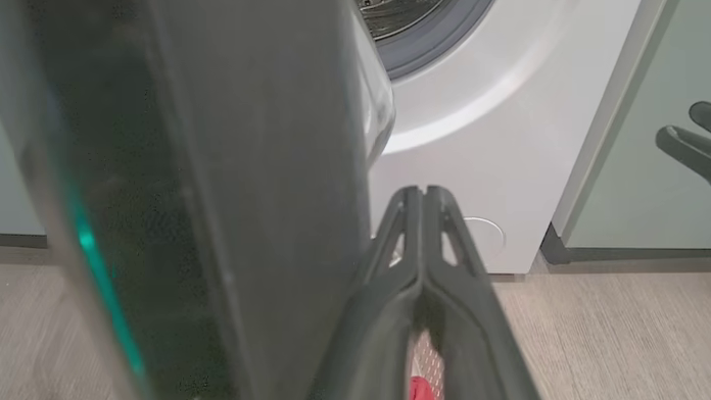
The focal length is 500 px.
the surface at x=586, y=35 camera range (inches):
17.8
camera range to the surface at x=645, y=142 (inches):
21.7
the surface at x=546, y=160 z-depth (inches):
22.5
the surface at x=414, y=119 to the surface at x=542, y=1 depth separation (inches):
4.3
